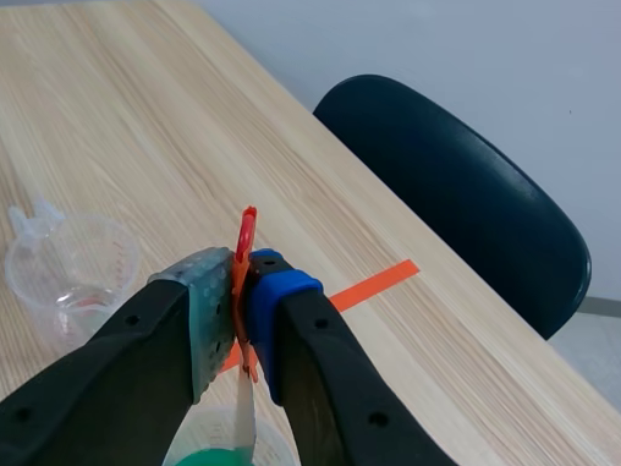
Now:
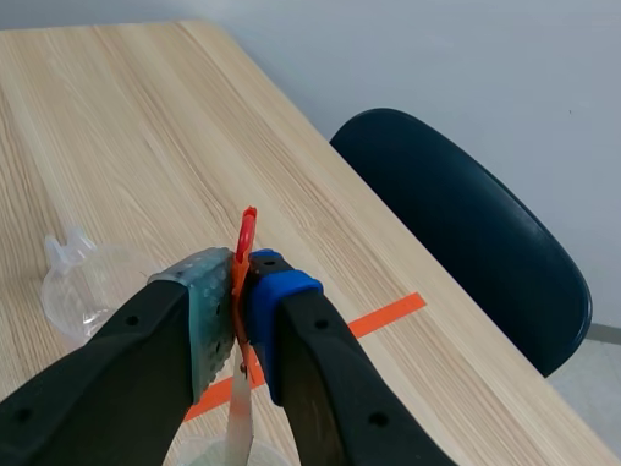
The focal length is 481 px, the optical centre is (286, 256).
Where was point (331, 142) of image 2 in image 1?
[315, 113]
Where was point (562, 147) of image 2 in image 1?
[551, 115]
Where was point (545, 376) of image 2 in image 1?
[546, 339]
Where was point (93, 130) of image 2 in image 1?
[64, 106]
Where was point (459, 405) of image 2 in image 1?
[458, 371]
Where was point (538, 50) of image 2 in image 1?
[523, 14]
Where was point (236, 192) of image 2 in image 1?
[218, 166]
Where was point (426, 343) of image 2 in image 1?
[421, 310]
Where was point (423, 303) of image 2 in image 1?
[416, 270]
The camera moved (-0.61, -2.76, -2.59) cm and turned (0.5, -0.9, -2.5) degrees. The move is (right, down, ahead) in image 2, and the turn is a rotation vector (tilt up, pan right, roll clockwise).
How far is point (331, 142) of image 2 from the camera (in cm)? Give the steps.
In image 1: (315, 113)
Lens distortion: small
Without the rotation = (315, 113) rotated by (-0.5, 0.9, 2.5) degrees = (329, 119)
Disparity in y = 119 - 142 = -23 px
Pixels from centre = 119 - 256 = -137 px
Depth = (focal length * move down - pixels from centre * move ahead) / disparity = (481 * (-2.76) - (-137) * (-2.59)) / (-23) = (-1327.56 - 354.83) / (-23) = -1682.39 / (-23) = 73.1 cm
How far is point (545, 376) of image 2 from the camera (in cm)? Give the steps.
In image 1: (546, 339)
Lens distortion: small
Without the rotation = (546, 339) rotated by (-0.5, 0.9, 2.5) degrees = (552, 356)
Disparity in y = 356 - 376 = -20 px
Pixels from centre = 356 - 256 = 100 px
Depth = (focal length * move down - pixels from centre * move ahead) / disparity = (481 * (-2.76) - 100 * (-2.59)) / (-20) = (-1327.56 - (-259)) / (-20) = -1068.56 / (-20) = 53.4 cm
